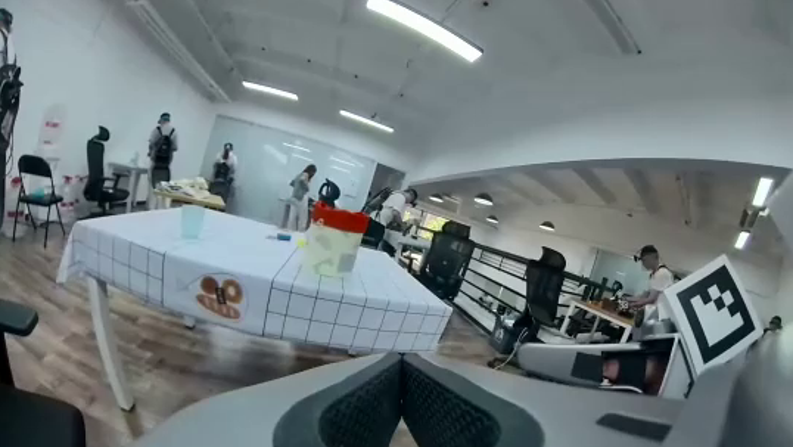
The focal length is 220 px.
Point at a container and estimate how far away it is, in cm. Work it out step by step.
Position in the image: (336, 230)
Edges: (309, 236), (359, 248)
Size in the image = √((359 − 309)² + (248 − 236)²) = 51 px
True size ≈ 16.4 cm
Distance = focal length × true size ÷ size in the image = 220 × 16.4 ÷ 51 = 70.7 cm
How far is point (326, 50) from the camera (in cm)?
342.4
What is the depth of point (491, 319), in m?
2.592
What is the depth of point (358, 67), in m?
3.828
